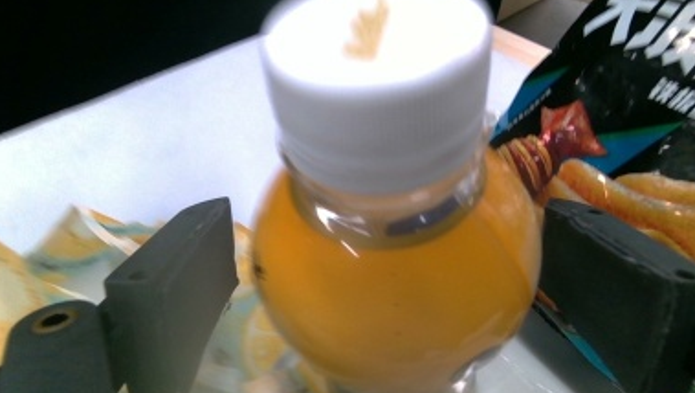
Query: Which one is closer to the lens, pixel (132, 186) or the chip bag at (640, 112), in this image?
Result: Of the chip bag at (640, 112) and pixel (132, 186), the one nearer the lens is the chip bag at (640, 112).
Query: Along the viewing direction, how far away is pixel (176, 169), in cm? No need to be exact.
Result: Measured from the camera, pixel (176, 169) is 30 cm away.
Query: What depth would a depth sensor at the camera report for pixel (114, 327), in cm? No need to be exact.
Result: In camera coordinates, pixel (114, 327) has a depth of 6 cm.
